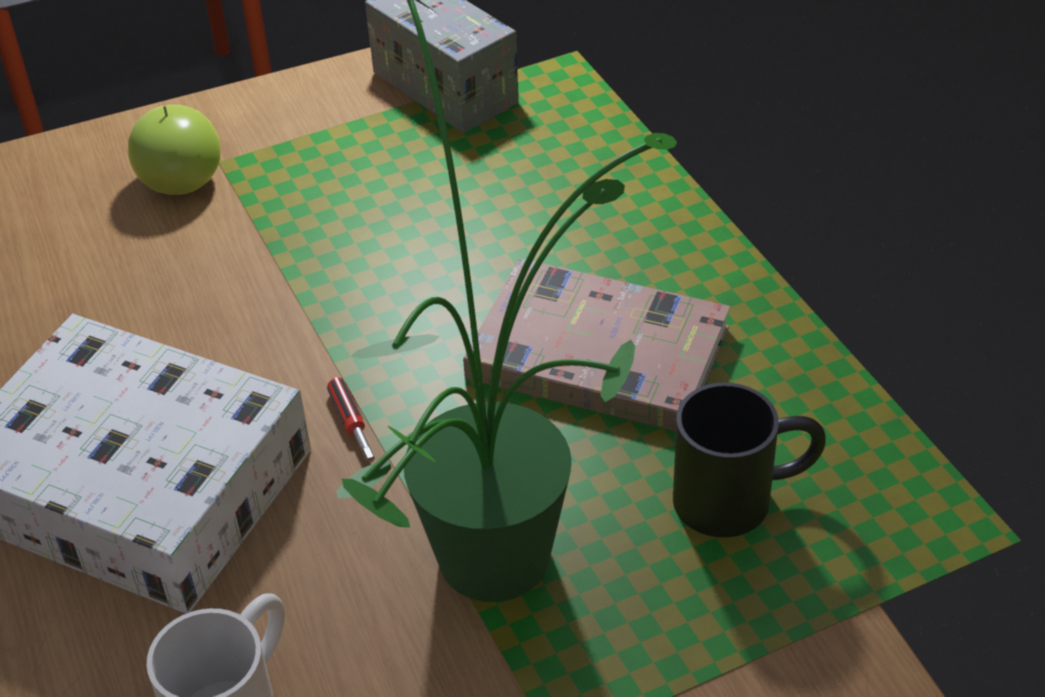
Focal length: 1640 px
Between the box at [456, 54] and the screwdriver at [349, 414], the one that lies farther from the camera is the box.
Between the book at [596, 332] and the point at [161, 666], the one that lies farther from the camera is the book at [596, 332].
Between the mug at [216, 652] and the point at [953, 207], the one that lies farther from the camera is the point at [953, 207].
The scene depth at the point at [614, 402] is 118.4 cm.
